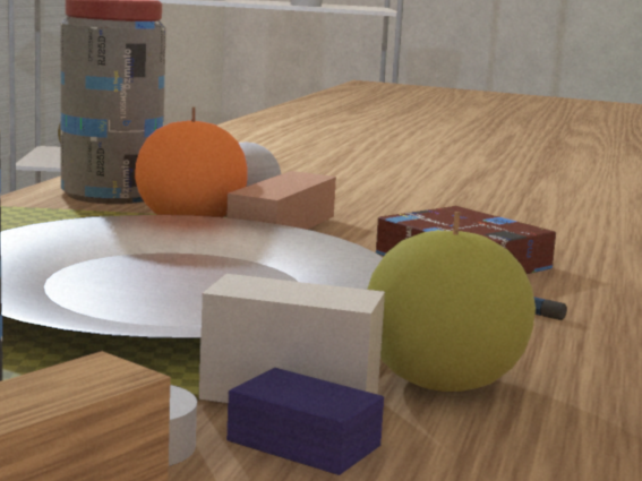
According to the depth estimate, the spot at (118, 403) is 35.6 cm from the camera.
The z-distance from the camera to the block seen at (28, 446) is 33.1 cm.
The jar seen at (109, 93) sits 82.6 cm from the camera.
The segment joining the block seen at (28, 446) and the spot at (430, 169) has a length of 78.8 cm.
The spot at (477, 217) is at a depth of 75.4 cm.
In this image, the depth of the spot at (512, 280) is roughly 48.4 cm.
